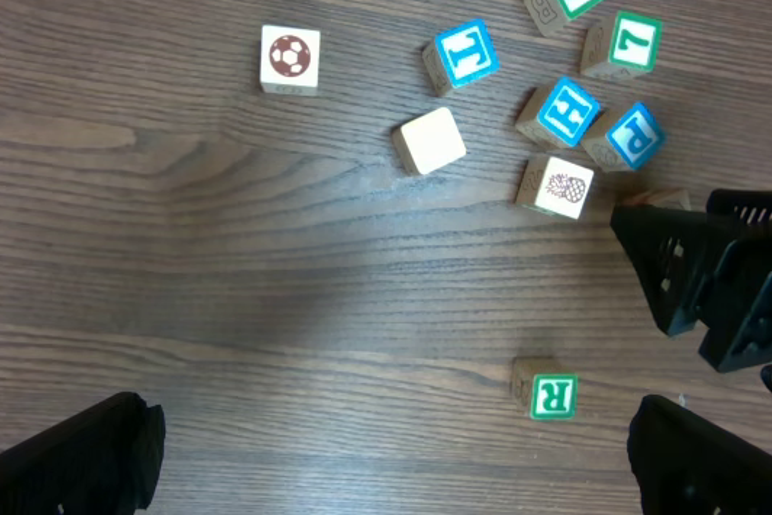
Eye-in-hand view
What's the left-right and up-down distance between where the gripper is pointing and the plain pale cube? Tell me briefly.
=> Slide 30 millimeters right and 14 millimeters up.
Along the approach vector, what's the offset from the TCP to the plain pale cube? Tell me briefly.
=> Something like 195 millimeters.
